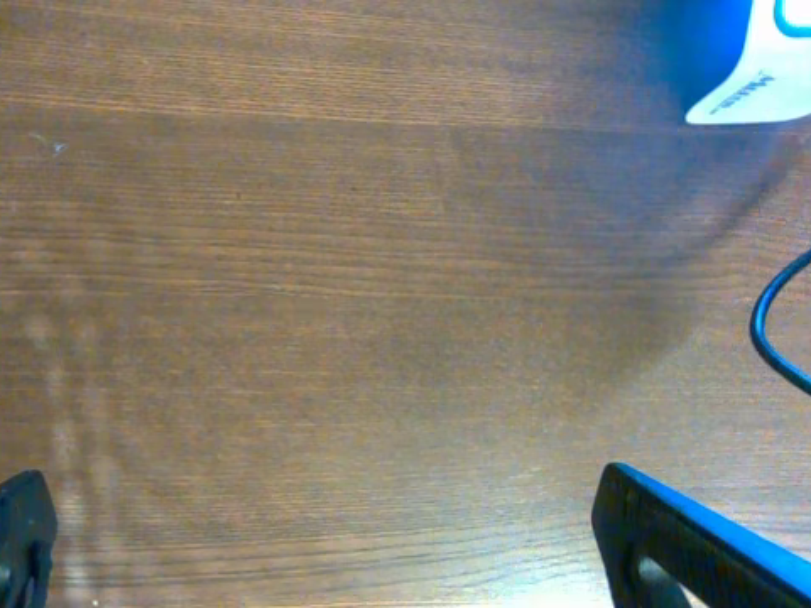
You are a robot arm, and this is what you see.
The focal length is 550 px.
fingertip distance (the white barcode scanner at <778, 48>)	34.8 centimeters
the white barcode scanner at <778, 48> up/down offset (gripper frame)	6.8 centimeters up
